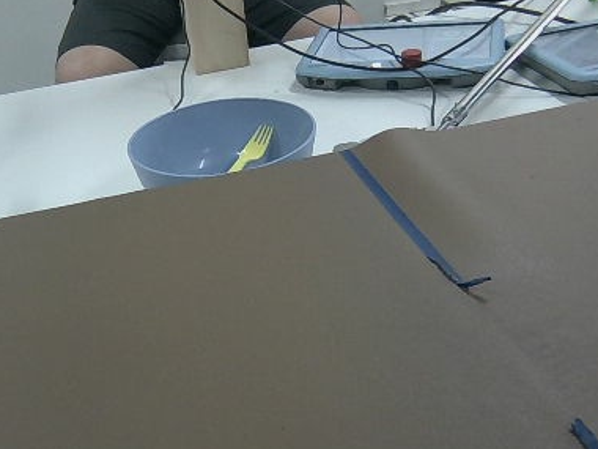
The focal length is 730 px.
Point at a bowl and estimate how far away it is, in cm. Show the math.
Pixel: (192, 142)
Opposite edges: (130, 155), (312, 119)
Apparent size = √((312 − 130)² + (155 − 119)²) = 186 px
True size ≈ 19.6 cm
Depth = focal length × true size ÷ apparent size = 730 × 19.6 ÷ 186 = 76.9 cm
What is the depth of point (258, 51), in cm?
127.7
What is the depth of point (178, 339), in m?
0.474
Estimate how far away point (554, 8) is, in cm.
107.0
